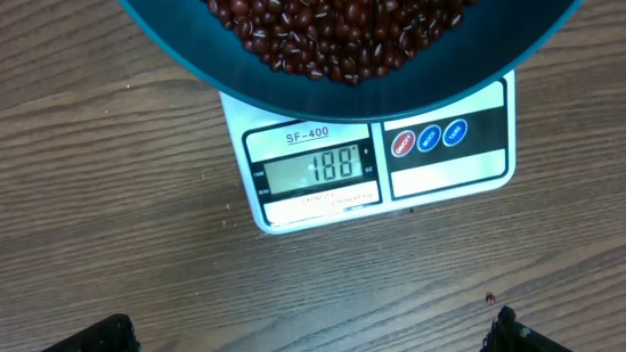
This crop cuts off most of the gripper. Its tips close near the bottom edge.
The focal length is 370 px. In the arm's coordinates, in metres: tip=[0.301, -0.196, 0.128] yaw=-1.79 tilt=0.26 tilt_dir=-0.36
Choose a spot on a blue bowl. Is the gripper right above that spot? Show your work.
Blue bowl: at (505, 29)
Where the gripper would land: (309, 222)
Gap right in the image ≈ 0.070 m
Gap up in the image ≈ 0.089 m
Image right, in the arm's axes = (cos(yaw), sin(yaw)) = (cos(-1.79), sin(-1.79)) = (-0.217, -0.976)
Image up, in the arm's axes = (-sin(yaw), cos(yaw)) = (0.976, -0.217)
Move = gap right · image right + gap up · image up = 0.070 · (-0.217, -0.976) + 0.089 · (0.976, -0.217) = (0.072, -0.088) m
Goal = tip + move = (0.301, -0.196) + (0.072, -0.088) = (0.373, -0.284) m
Distance to move = √(0.072² + (-0.088)²) = 0.114 m
Lined up (within 0.02 m)? 0.114 ≥ 0.02, so no
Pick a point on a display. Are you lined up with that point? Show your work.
Display: at (331, 165)
Where the gripper would land: (309, 222)
Gap right in the image ≈ 0.012 m
Gap up in the image ≈ 0.033 m
Image right, in the arm's axes = (cos(yaw), sin(yaw)) = (cos(-1.79), sin(-1.79)) = (-0.217, -0.976)
Image up, in the arm's axes = (-sin(yaw), cos(yaw)) = (0.976, -0.217)
Move = gap right · image right + gap up · image up = 0.012 · (-0.217, -0.976) + 0.033 · (0.976, -0.217) = (0.030, -0.019) m
Goal = tip + move = (0.301, -0.196) + (0.030, -0.019) = (0.331, -0.215) m
Distance to move = √(0.030² + (-0.019)²) = 0.036 m
Lined up (within 0.02 m)? 0.036 ≥ 0.02, so no
